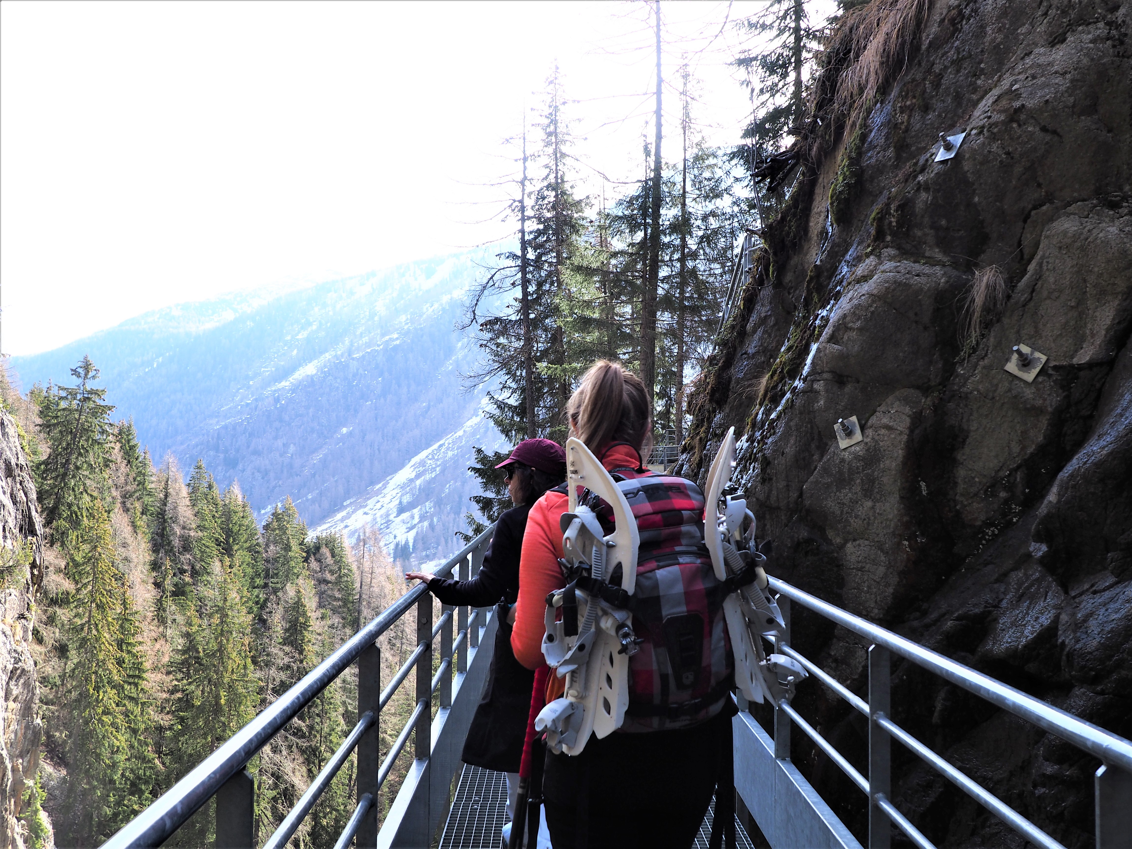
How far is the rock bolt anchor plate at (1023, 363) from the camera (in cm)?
497.7
